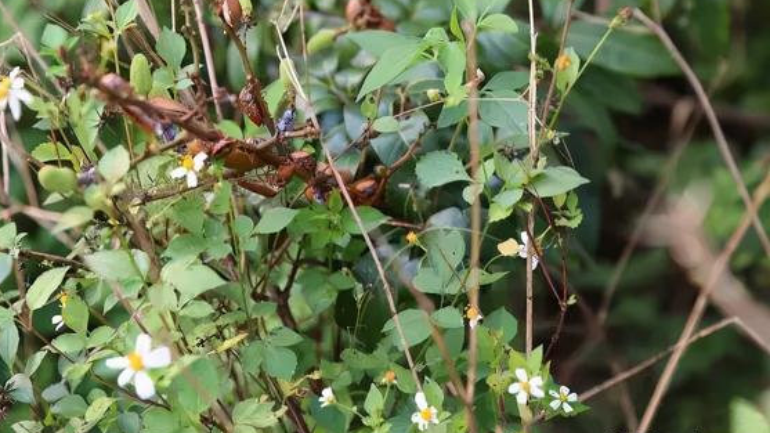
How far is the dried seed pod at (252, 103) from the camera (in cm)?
85.0
